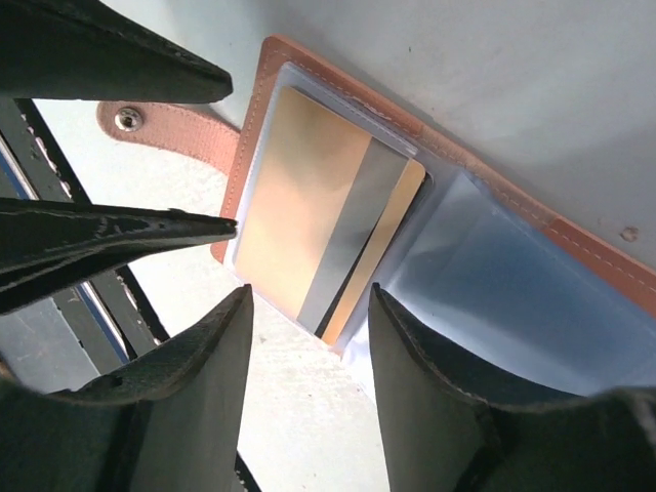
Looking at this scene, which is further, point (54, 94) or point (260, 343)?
point (260, 343)

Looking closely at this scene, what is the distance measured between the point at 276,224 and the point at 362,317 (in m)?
0.047

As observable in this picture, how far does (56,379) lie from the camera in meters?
0.448

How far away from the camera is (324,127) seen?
14.1 centimetres

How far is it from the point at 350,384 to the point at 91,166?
0.180m

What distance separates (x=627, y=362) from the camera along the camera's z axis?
0.128 m

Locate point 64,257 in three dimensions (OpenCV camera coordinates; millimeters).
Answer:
(-66, 3, 108)

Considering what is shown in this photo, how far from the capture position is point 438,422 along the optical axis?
0.223 feet

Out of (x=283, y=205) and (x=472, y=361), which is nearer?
(x=472, y=361)

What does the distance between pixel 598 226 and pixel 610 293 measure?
0.066 feet

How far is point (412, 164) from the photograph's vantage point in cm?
13.0

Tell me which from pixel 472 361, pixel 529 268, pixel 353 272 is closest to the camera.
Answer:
pixel 472 361

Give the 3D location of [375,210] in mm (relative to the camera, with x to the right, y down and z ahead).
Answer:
(15, -11, 142)

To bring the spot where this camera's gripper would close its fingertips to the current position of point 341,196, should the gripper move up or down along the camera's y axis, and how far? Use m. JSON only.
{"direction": "up", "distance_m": 0.033}

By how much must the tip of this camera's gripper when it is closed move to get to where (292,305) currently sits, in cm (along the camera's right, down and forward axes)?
(-0.8, 0.7, 2.9)

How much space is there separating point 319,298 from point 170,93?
0.289 feet

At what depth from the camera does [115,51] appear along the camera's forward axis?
11.2cm

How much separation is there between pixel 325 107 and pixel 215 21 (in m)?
0.053

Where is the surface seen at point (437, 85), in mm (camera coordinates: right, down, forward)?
(30, -44, 122)

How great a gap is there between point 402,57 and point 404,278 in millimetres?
72

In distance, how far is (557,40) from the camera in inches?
4.08

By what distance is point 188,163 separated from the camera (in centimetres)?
19.3

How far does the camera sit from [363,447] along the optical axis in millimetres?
216

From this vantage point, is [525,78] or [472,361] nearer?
[472,361]

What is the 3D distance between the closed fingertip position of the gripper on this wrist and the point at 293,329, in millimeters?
61

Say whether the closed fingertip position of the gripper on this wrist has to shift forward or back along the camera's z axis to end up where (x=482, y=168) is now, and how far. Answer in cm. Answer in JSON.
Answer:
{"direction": "back", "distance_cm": 2.3}

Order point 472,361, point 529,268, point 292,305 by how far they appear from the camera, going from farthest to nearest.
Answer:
point 292,305 → point 529,268 → point 472,361
